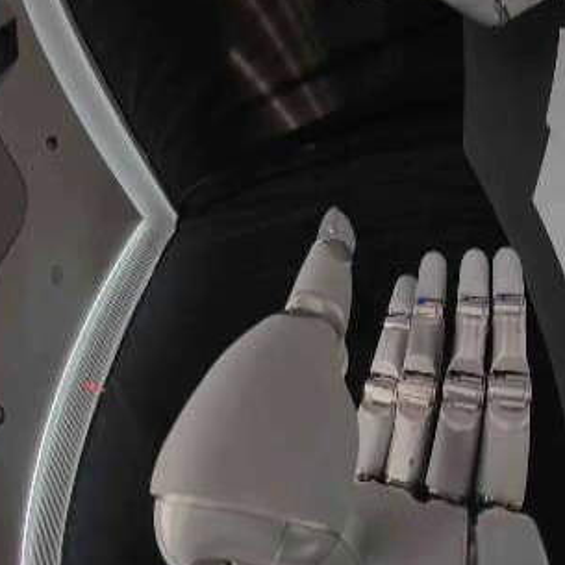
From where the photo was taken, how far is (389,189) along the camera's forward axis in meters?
0.997

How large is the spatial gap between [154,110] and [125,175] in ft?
1.198

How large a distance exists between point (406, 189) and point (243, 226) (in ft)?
2.642

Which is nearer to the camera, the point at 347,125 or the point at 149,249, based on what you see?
the point at 347,125

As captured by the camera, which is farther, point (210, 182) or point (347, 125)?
point (210, 182)

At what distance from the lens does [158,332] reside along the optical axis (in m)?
1.250

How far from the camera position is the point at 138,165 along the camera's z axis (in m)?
1.491

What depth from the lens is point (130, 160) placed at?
56.94 inches

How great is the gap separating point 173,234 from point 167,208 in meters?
0.151

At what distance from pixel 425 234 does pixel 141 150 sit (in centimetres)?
168.4

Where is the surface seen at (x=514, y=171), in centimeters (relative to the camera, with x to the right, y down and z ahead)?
(38.1, -17.6, 30.1)

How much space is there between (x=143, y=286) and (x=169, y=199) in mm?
511

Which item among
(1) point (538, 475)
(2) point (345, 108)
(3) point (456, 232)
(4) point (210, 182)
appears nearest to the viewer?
(1) point (538, 475)

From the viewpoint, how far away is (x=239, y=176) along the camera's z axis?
1508 millimetres

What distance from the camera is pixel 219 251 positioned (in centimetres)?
132.0

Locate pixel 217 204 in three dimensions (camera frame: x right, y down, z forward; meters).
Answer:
(-0.421, -0.402, 1.606)

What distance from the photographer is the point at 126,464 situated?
94.1cm

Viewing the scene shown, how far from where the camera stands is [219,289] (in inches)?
45.82

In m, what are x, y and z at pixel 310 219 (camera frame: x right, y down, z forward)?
(0.118, -0.225, 1.112)

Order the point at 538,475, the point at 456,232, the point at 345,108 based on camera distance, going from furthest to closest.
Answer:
the point at 345,108, the point at 456,232, the point at 538,475

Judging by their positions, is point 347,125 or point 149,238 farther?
point 149,238

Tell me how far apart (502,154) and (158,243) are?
1.806 meters

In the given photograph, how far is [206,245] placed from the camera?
1416mm
